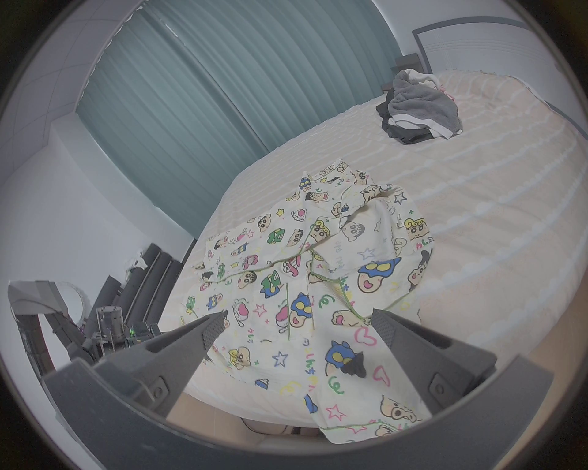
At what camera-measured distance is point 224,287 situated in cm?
34.4

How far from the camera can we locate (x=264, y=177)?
0.802 meters

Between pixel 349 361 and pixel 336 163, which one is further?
pixel 336 163

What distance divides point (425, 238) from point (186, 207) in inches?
92.80

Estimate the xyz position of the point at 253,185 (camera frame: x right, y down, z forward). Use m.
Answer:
(-0.211, -0.260, 0.809)

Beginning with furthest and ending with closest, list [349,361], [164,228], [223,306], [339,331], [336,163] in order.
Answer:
1. [164,228]
2. [336,163]
3. [223,306]
4. [339,331]
5. [349,361]

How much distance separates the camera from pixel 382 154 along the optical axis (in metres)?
0.361

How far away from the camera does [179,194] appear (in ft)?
5.658

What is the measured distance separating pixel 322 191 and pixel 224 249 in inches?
12.80

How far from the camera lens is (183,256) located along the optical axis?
6.497ft

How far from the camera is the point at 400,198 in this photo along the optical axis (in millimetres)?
236

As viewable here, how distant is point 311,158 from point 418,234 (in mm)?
534

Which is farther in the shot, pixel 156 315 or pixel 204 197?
pixel 204 197

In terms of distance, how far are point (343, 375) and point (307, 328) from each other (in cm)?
7.5

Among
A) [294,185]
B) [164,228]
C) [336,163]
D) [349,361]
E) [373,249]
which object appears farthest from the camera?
[164,228]

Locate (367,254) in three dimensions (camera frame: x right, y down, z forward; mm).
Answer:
(108, 28, 219)

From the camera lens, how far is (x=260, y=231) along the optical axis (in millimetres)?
428

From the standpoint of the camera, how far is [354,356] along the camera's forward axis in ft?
0.457

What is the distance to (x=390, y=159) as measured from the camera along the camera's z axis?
33.0 cm

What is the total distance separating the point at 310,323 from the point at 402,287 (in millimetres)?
123

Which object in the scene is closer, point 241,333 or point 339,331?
point 339,331

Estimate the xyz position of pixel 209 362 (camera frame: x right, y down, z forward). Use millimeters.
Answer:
(-160, 244, 233)

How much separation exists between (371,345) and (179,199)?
2.315 metres
